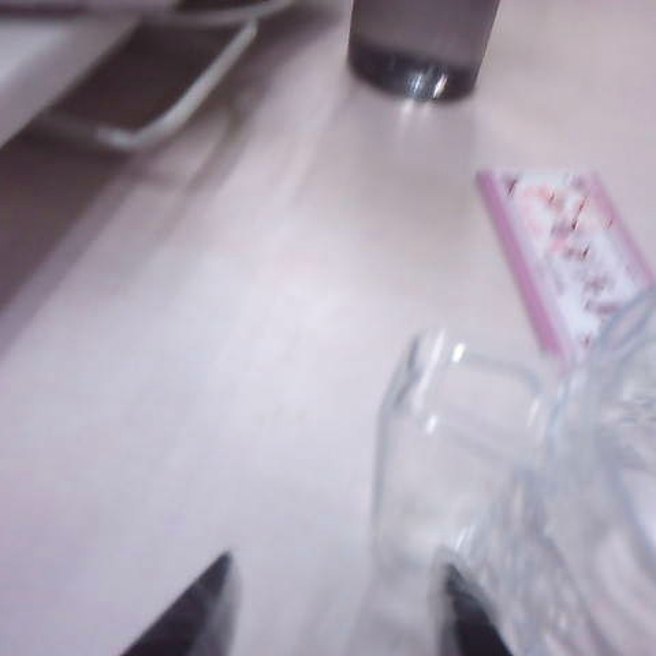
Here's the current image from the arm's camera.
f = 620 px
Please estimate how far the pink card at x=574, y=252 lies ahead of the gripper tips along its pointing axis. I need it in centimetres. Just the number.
17.8
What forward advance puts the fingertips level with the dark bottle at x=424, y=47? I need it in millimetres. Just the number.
261
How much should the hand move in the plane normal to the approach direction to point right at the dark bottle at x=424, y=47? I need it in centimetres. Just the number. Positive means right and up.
[+2.1, +5.3]
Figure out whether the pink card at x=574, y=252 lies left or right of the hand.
right
